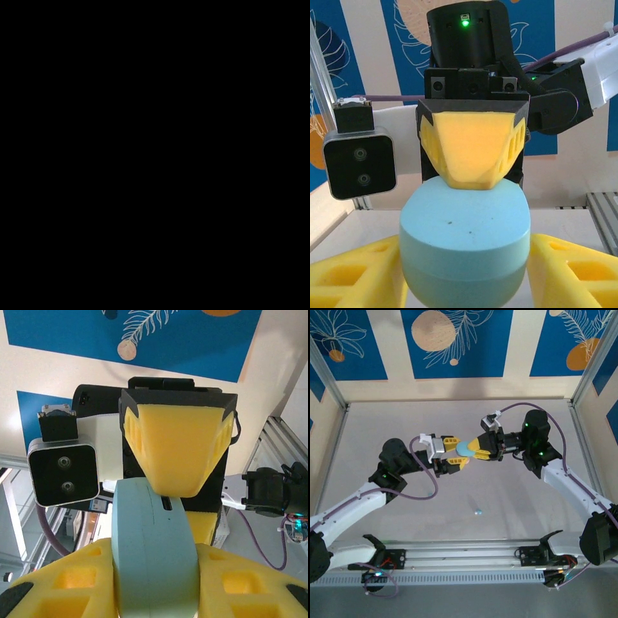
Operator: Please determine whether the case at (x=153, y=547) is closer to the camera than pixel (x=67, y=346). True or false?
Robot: True
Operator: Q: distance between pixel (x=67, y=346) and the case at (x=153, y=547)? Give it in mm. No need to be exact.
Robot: Roughly 700 mm
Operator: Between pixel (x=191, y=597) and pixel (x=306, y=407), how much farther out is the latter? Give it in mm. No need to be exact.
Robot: Roughly 503 mm
